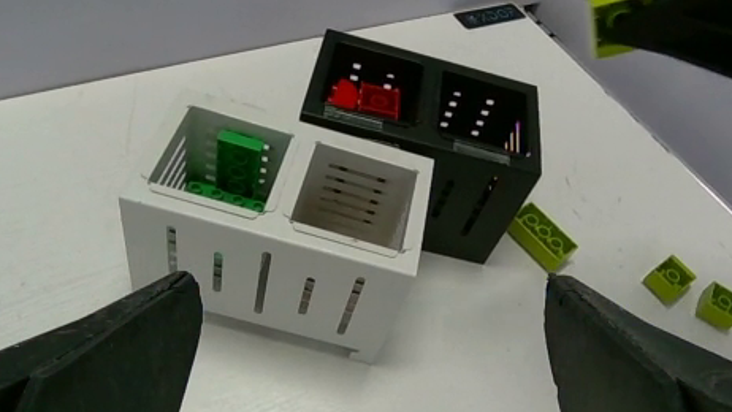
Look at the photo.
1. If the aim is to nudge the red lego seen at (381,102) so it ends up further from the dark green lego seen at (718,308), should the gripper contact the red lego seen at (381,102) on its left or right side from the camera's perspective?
right
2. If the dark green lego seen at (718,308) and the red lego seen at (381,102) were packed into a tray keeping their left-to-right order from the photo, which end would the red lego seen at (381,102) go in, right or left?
left
